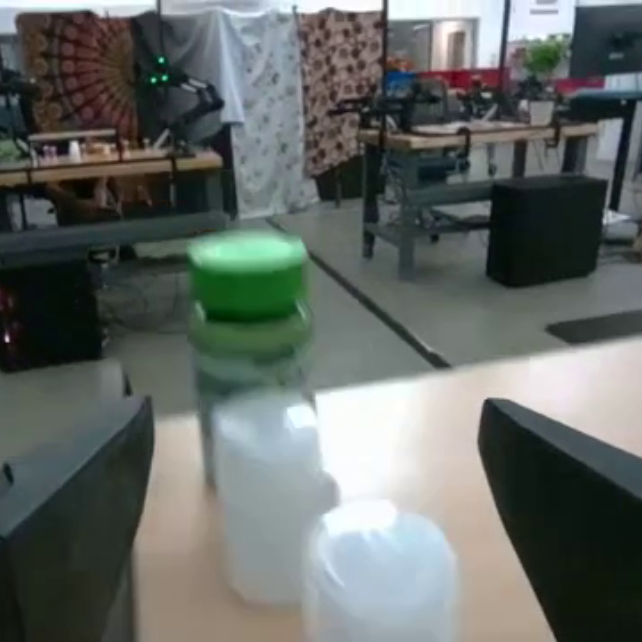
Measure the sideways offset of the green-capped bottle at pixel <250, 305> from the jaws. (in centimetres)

Left 2.0 centimetres.

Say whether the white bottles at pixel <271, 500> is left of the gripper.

Yes.

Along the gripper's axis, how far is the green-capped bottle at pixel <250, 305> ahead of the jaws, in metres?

0.095 metres.

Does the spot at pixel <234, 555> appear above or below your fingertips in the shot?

Below.

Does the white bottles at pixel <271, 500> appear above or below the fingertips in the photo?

Below.

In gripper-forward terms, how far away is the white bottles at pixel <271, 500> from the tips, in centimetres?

4.0 centimetres.

